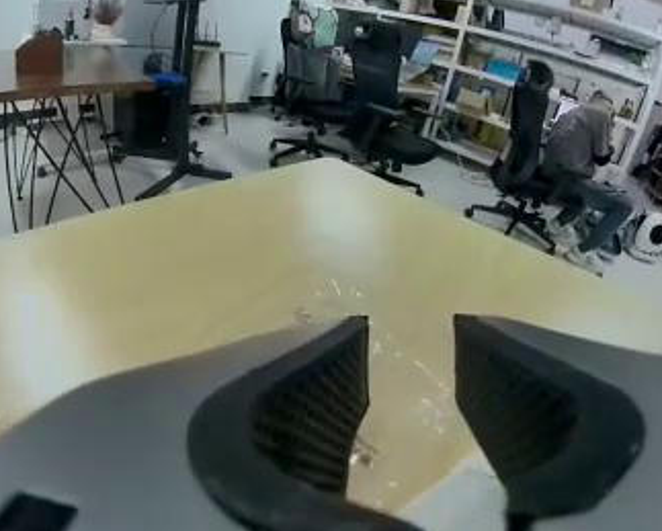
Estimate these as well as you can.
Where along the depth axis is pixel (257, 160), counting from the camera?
232.1 cm
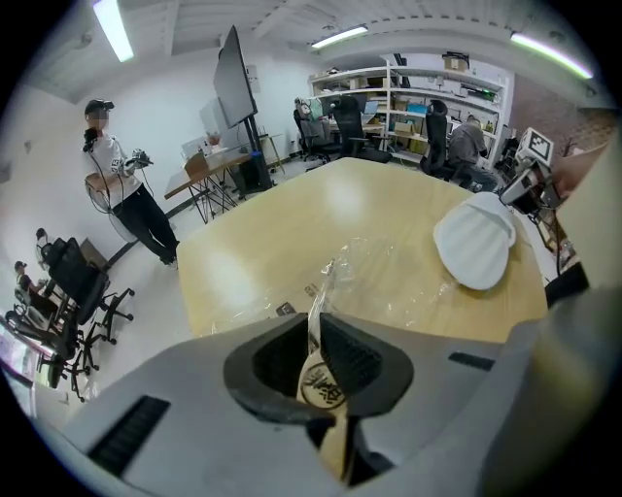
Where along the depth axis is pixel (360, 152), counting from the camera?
160.4 cm
